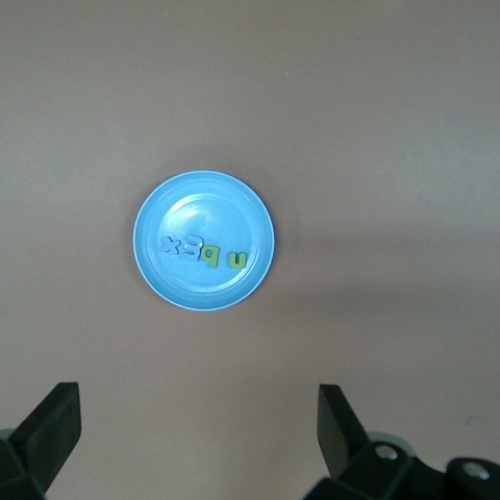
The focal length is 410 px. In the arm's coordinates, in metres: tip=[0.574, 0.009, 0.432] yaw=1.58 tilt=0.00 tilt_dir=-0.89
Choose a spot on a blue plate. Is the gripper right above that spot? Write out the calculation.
Blue plate: pixel (203, 233)
Where the gripper would land: (218, 270)
Gap right in the image ≈ -0.021 m
Gap up in the image ≈ 0.054 m
Image right, in the arm's axes = (cos(yaw), sin(yaw)) = (cos(1.58), sin(1.58)) = (-0.009, 1.000)
Image up, in the arm's axes = (-sin(yaw), cos(yaw)) = (-1.000, -0.009)
Move = gap right × image right + gap up × image up = -0.021 × (-0.009, 1.000) + 0.054 × (-1.000, -0.009) = (-0.054, -0.021) m
Target = tip + move = (0.574, 0.009) + (-0.054, -0.021) = (0.520, -0.012) m
Distance to move = √((-0.054)² + (-0.021)²) = 0.058 m
Lined up (within 0.02 m)? 0.058 ≥ 0.02, so no
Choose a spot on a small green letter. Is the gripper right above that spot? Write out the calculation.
Small green letter: pixel (210, 252)
Where the gripper would land: (218, 270)
Gap right in the image ≈ -0.011 m
Gap up in the image ≈ 0.026 m
Image right, in the arm's axes = (cos(yaw), sin(yaw)) = (cos(1.58), sin(1.58)) = (-0.009, 1.000)
Image up, in the arm's axes = (-sin(yaw), cos(yaw)) = (-1.000, -0.009)
Move = gap right × image right + gap up × image up = -0.011 × (-0.009, 1.000) + 0.026 × (-1.000, -0.009) = (-0.026, -0.011) m
Target = tip + move = (0.574, 0.009) + (-0.026, -0.011) = (0.548, -0.002) m
Distance to move = √((-0.026)² + (-0.011)²) = 0.028 m
Lined up (within 0.02 m)? 0.028 ≥ 0.02, so no
